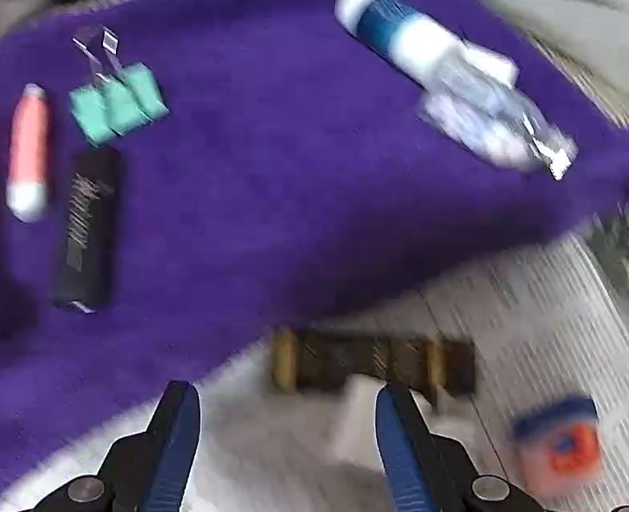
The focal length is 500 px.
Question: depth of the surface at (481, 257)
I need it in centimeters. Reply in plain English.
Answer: From the lens, the surface at (481, 257) is about 21.1 centimeters away.

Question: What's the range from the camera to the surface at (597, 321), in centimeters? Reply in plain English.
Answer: Seen from the camera, the surface at (597, 321) lies at a depth of 20.7 centimeters.

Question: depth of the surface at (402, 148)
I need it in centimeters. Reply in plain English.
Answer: The camera sees the surface at (402, 148) at a depth of 24.1 centimeters.

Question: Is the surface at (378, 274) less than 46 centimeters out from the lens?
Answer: Yes.

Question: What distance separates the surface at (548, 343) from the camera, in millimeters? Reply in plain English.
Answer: The surface at (548, 343) appears at a camera distance of 198 millimeters.

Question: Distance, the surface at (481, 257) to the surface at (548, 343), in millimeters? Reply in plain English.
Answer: The 3D distance between the surface at (481, 257) and the surface at (548, 343) comes to 49 millimeters.

